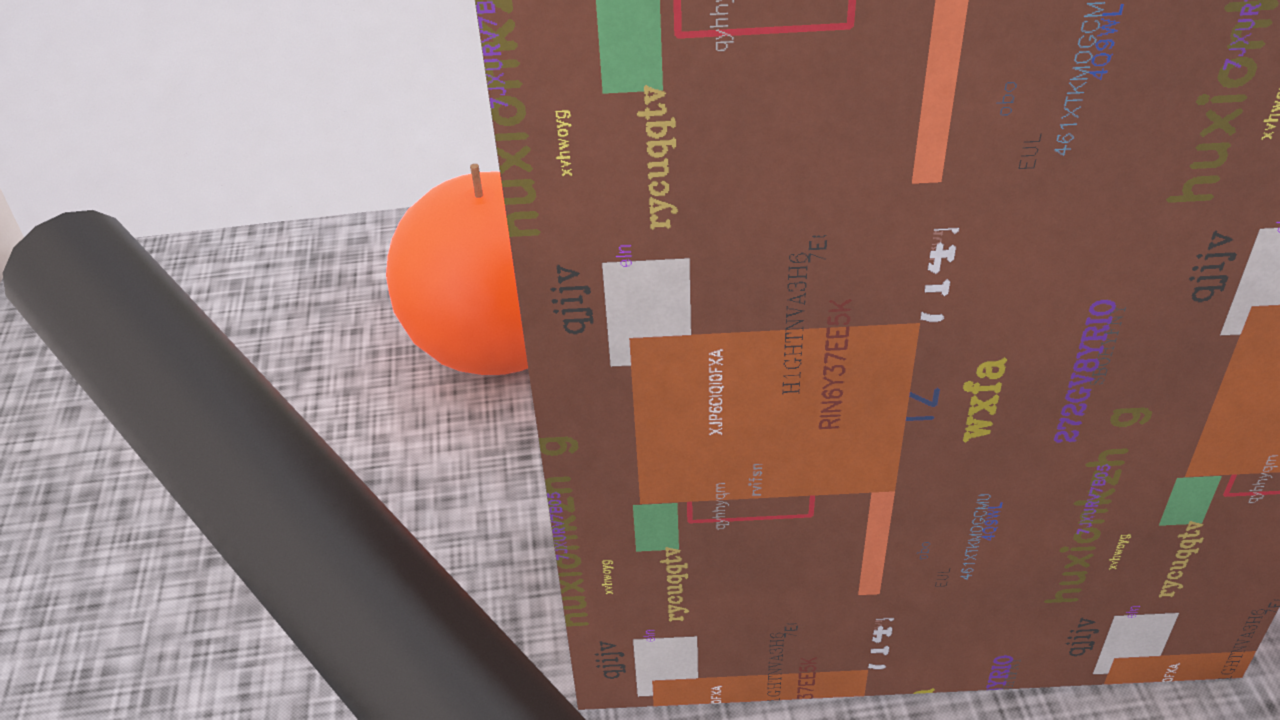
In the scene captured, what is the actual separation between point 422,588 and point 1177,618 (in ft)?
0.61

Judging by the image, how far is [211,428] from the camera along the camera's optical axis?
0.17 metres

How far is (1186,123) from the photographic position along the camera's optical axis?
18.4 centimetres

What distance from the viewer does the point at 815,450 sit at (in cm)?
23.2

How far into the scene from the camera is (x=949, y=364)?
217 millimetres

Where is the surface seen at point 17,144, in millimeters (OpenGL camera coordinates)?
(-913, 316, -1797)

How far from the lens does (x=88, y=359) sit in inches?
7.34

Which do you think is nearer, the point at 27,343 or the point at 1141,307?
the point at 1141,307

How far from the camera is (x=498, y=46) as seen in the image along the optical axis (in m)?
0.17

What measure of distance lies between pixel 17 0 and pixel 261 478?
7.612ft

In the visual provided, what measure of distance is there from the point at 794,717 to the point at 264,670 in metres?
0.13

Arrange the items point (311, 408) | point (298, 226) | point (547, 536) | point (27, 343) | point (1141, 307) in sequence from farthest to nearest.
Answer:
point (298, 226), point (27, 343), point (311, 408), point (547, 536), point (1141, 307)

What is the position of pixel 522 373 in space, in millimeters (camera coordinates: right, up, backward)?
(-36, -4, -379)

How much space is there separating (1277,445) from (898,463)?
2.85 inches

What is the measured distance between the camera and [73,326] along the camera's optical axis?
0.618 ft

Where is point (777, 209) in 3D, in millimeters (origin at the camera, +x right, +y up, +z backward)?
(22, 24, -193)

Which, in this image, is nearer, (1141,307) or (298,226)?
(1141,307)

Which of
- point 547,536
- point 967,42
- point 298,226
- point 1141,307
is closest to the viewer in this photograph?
point 967,42

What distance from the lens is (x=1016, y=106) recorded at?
182 mm

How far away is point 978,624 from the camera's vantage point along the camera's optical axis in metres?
0.27

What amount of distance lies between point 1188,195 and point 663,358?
0.292ft
